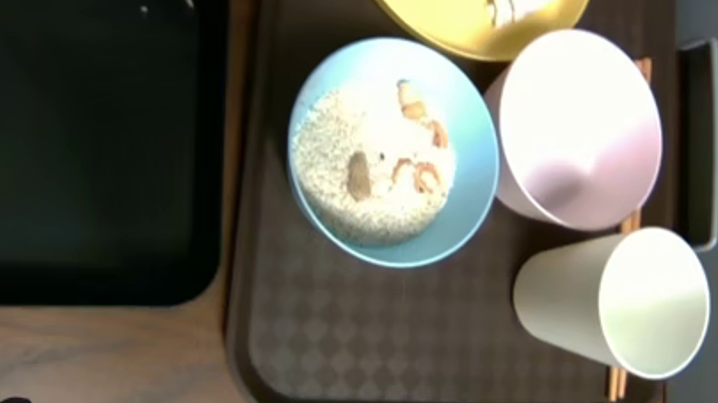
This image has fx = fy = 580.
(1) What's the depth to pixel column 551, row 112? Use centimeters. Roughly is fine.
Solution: ~39 centimeters
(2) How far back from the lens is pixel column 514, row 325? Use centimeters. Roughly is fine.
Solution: ~37 centimeters
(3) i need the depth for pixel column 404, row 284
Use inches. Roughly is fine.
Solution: ~14 inches
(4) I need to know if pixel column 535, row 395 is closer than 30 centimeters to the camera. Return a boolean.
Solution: False
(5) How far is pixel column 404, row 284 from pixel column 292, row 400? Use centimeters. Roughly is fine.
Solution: ~9 centimeters
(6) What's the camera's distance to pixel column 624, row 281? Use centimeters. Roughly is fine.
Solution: ~35 centimeters
